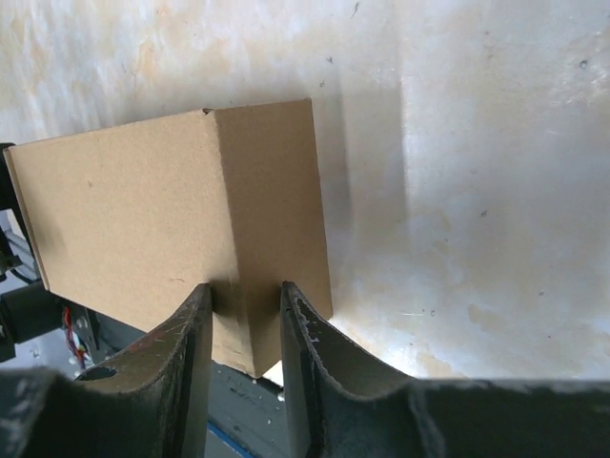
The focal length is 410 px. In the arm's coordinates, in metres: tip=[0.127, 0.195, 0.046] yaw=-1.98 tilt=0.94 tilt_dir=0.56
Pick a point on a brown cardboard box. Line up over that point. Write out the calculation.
Brown cardboard box: pixel (171, 202)
Where the gripper would land: (315, 259)
Gap right in the picture ≈ -0.025 m
Gap up in the picture ≈ 0.030 m
Picture right, in the arm's axes = (cos(yaw), sin(yaw)) = (cos(-1.98), sin(-1.98)) = (-0.398, -0.917)
Picture up, in the arm's axes = (-sin(yaw), cos(yaw)) = (0.917, -0.398)
Move = gap right · picture right + gap up · picture up = -0.025 · (-0.398, -0.917) + 0.030 · (0.917, -0.398) = (0.037, 0.011) m
Target = tip + move = (0.127, 0.195) + (0.037, 0.011) = (0.164, 0.206) m
Length of the move = √(0.037² + 0.011²) = 0.039 m
Lined up already (within 0.02 m)? 0.039 ≥ 0.02, so no
